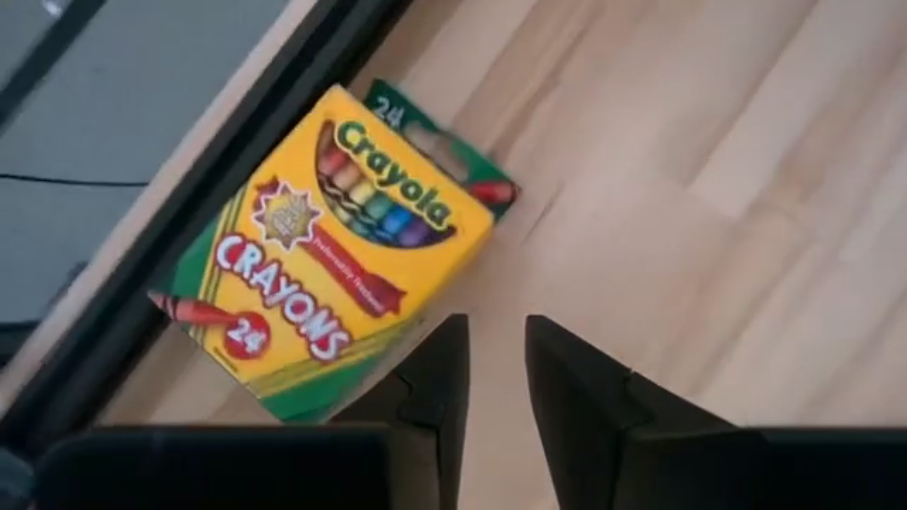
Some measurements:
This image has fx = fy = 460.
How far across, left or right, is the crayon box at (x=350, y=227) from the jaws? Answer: left: 4.6 centimeters
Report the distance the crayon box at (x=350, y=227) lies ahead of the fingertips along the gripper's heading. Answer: 5.0 centimeters
